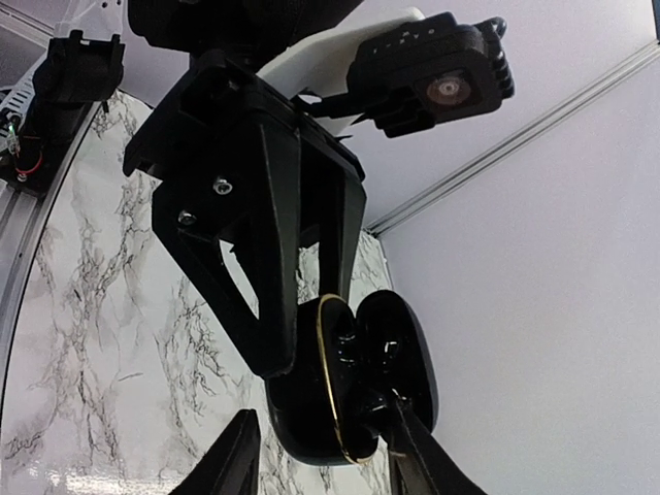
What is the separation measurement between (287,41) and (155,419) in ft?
1.111

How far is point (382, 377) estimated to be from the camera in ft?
0.354

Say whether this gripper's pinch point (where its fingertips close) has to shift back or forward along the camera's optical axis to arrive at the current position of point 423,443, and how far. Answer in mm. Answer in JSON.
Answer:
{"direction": "back", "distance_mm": 22}

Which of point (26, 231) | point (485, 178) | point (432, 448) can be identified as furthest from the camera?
point (485, 178)

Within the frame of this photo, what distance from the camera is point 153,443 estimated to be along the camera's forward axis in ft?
0.912

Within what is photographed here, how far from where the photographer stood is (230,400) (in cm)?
37.3

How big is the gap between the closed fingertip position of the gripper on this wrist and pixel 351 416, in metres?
0.009

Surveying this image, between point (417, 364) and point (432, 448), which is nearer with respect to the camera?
point (432, 448)

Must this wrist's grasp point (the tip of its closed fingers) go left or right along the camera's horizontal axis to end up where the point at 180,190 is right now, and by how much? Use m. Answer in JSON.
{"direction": "left", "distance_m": 0.055}

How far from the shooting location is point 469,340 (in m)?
0.688

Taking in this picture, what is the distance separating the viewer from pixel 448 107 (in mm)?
117

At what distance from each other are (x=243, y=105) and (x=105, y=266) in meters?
0.314

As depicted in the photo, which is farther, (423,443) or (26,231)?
(26,231)

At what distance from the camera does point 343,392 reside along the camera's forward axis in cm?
10.0

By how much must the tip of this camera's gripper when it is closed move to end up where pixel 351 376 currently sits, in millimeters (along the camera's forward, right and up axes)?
(11, 8, 11)

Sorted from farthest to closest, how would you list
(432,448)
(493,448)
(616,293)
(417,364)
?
(493,448) > (616,293) > (417,364) > (432,448)

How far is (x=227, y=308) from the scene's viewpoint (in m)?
0.117

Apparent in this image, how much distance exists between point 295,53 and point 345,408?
12.5 cm

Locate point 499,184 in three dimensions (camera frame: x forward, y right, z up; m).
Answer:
(0.762, 0.422, 0.144)

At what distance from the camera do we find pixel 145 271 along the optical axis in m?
0.373

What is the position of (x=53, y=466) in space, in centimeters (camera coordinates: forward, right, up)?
(19.6, -22.3, -18.4)

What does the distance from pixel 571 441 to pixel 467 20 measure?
2.557 ft

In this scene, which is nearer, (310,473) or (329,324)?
(329,324)

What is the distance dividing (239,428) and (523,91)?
83.1 cm

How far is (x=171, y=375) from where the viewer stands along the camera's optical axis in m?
0.335

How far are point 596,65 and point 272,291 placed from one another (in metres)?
0.924

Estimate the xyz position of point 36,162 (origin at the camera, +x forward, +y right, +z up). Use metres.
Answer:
(0.295, -0.311, 0.090)
